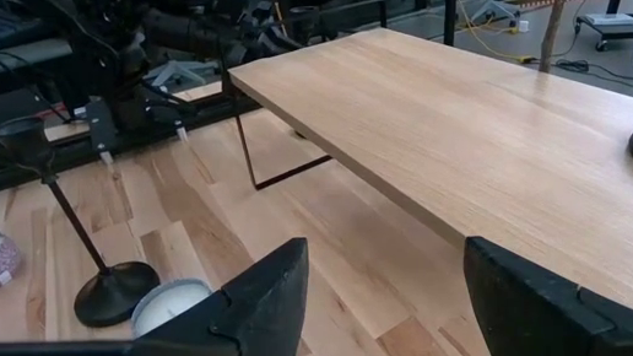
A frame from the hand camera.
**So if the arm pushes the gripper 400 millimeters forward, do the fingertips end up past the white candle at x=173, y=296 or not? Reply YES or NO.**
YES

**Is the gripper to the left or right of the white candle in the image?**
right

**Gripper fixed: must the candlestick holder at x=111, y=294 move left to align with it? Reply YES or NO.**
NO

